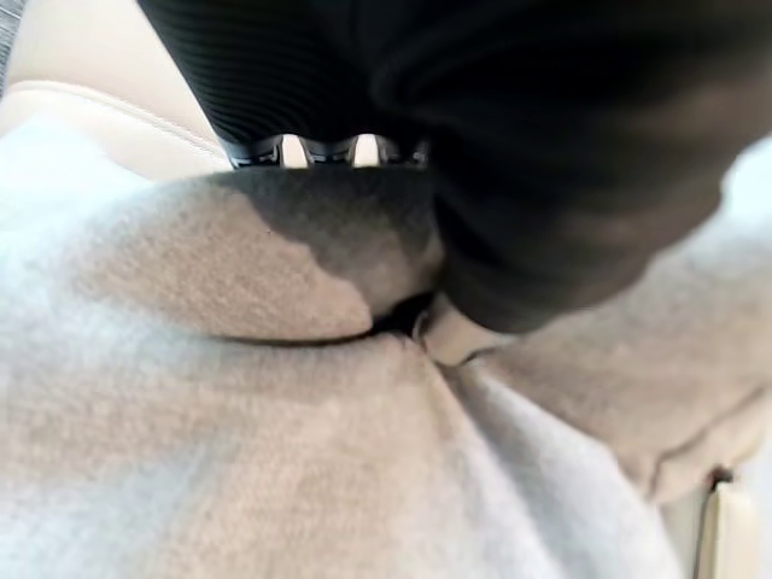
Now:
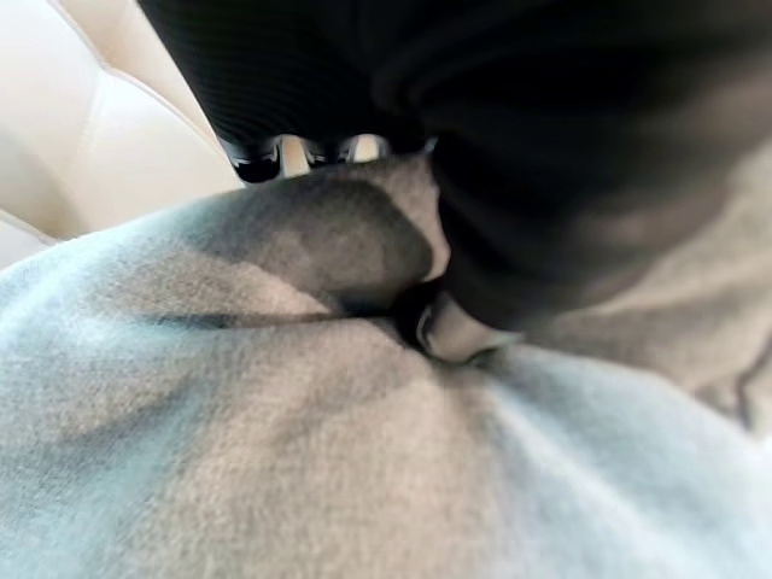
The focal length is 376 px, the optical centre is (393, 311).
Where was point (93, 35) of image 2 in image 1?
hidden
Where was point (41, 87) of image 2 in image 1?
hidden
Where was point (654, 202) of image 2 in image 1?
on the gripper
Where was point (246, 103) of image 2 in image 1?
on the gripper
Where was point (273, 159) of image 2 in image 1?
on the gripper
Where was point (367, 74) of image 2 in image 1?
on the gripper
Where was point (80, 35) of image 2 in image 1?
hidden
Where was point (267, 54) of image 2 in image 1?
on the gripper
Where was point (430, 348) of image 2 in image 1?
moved
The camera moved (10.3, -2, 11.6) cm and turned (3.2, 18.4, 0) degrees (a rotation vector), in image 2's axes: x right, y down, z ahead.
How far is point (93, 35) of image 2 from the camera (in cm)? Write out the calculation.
Match in image 1: hidden, so can't triangulate
Depth ≈ 35.6 cm
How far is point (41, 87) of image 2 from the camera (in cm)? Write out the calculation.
Match in image 1: hidden, so can't triangulate
Depth ≈ 32.2 cm
